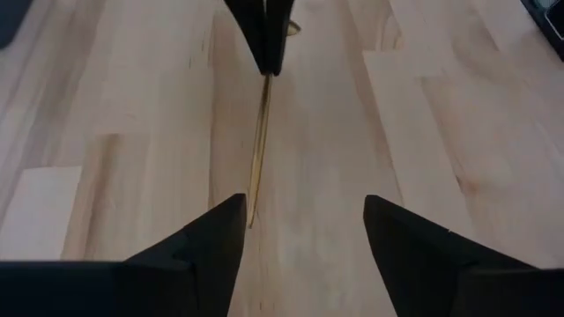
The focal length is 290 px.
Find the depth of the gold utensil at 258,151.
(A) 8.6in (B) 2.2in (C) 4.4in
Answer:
A
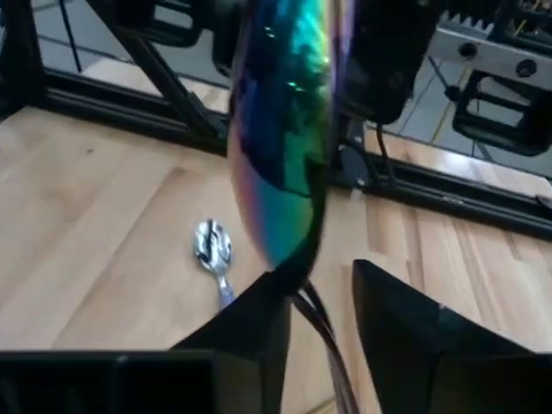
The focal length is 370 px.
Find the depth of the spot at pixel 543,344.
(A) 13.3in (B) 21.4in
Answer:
A
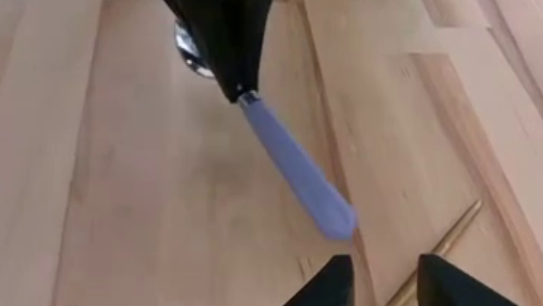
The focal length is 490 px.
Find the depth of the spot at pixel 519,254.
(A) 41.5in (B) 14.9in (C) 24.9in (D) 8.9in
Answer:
D
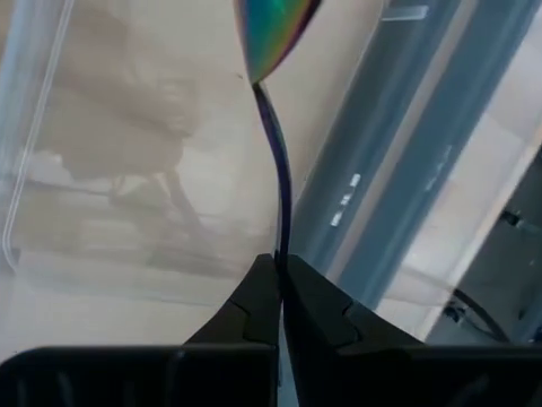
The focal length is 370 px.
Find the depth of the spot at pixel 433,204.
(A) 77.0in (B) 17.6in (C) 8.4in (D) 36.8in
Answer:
C
